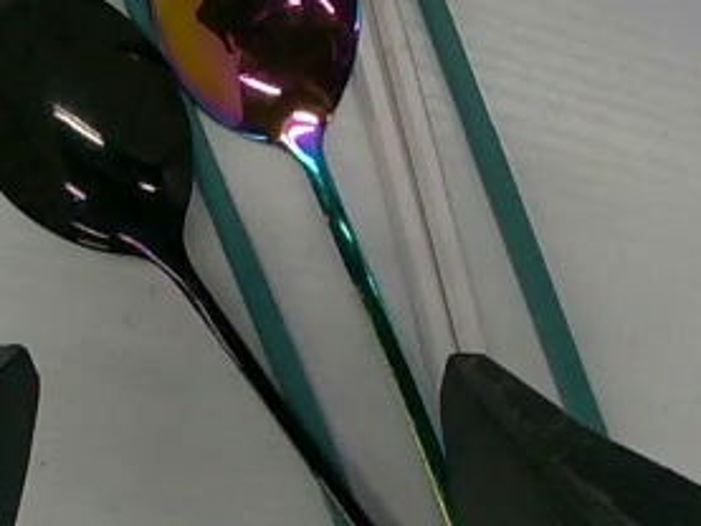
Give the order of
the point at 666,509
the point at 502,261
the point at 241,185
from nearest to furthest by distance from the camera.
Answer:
the point at 666,509, the point at 241,185, the point at 502,261

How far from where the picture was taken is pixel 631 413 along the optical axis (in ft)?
0.782

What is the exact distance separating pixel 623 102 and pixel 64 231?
0.400ft

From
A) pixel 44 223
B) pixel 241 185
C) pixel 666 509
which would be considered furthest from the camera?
pixel 241 185

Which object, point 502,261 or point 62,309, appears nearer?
point 62,309

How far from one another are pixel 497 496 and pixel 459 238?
0.347 ft

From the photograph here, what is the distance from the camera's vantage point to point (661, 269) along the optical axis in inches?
9.10

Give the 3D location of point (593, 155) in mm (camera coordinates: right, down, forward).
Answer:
(53, -23, 220)

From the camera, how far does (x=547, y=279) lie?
0.222 metres

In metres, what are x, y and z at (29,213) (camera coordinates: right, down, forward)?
(-0.059, -0.009, 0.179)

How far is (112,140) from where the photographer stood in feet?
0.583

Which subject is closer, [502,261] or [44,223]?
[44,223]

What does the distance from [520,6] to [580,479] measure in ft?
0.445

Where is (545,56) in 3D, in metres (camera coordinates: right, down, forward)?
(0.041, -0.043, 0.211)

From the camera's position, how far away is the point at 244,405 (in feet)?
0.694

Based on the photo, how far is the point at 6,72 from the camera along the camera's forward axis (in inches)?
6.90

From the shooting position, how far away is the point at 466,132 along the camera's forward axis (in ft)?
0.688

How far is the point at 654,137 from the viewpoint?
8.77 inches

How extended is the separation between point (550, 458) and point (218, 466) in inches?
4.97

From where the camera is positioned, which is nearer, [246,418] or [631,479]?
[631,479]

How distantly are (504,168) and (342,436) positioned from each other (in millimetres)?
68

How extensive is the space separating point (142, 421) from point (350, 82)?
83 mm

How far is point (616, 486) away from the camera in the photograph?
0.304 feet
